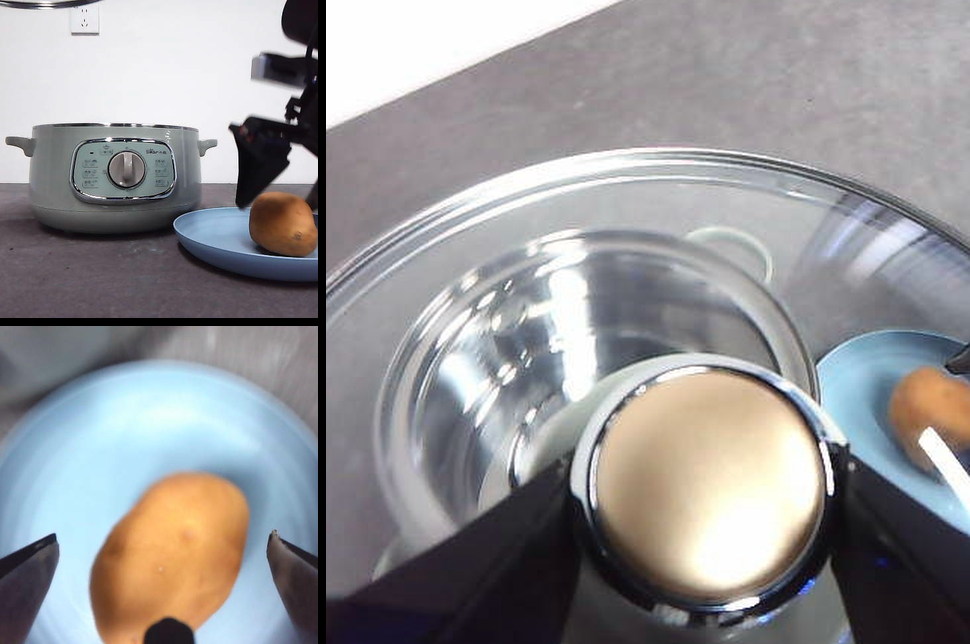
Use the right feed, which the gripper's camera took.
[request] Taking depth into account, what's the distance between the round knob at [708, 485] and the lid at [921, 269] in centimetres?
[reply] approx. 12.1cm
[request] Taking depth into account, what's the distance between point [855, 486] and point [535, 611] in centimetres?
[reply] approx. 5.2cm
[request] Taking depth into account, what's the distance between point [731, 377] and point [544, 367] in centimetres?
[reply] approx. 9.2cm
